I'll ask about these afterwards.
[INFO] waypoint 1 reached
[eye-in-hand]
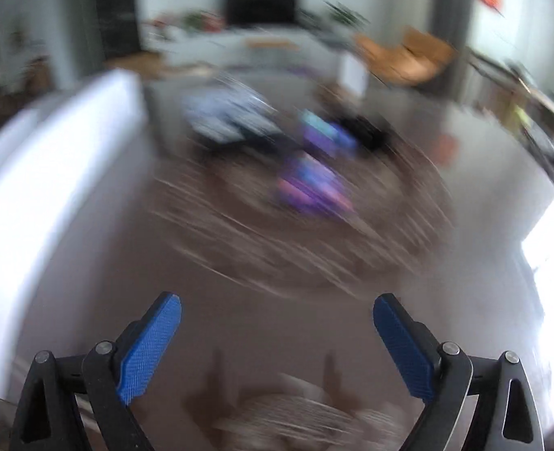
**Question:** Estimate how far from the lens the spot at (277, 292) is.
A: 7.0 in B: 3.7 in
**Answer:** A: 7.0 in

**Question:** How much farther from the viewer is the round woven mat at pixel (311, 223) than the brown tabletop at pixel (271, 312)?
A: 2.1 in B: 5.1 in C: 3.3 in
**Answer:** A: 2.1 in

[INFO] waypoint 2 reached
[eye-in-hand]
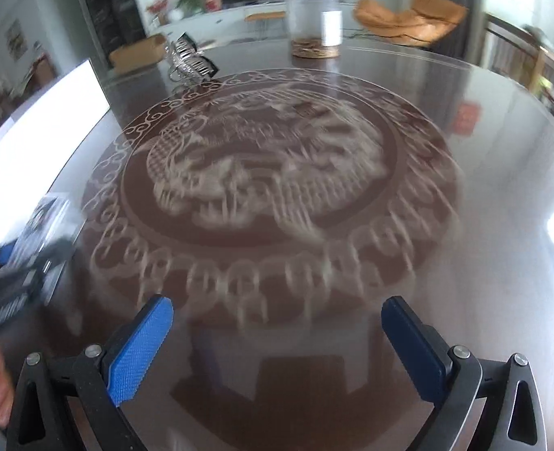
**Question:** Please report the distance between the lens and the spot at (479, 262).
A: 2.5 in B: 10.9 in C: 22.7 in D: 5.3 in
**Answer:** D: 5.3 in

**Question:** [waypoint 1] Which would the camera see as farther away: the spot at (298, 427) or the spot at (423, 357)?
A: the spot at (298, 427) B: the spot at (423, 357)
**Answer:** A: the spot at (298, 427)

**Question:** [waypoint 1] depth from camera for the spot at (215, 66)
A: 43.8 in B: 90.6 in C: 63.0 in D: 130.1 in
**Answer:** B: 90.6 in

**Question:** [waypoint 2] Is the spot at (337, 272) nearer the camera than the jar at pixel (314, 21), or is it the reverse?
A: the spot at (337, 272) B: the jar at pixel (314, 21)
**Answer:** A: the spot at (337, 272)

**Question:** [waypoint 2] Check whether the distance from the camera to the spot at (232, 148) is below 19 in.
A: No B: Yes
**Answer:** B: Yes

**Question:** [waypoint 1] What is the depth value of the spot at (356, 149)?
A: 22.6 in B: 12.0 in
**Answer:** B: 12.0 in

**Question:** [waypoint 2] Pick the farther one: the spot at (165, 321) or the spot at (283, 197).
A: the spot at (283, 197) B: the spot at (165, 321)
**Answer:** A: the spot at (283, 197)

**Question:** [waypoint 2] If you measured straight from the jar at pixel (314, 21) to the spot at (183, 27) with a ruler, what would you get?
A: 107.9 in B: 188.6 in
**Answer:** A: 107.9 in

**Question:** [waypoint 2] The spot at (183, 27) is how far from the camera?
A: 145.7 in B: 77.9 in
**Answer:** B: 77.9 in

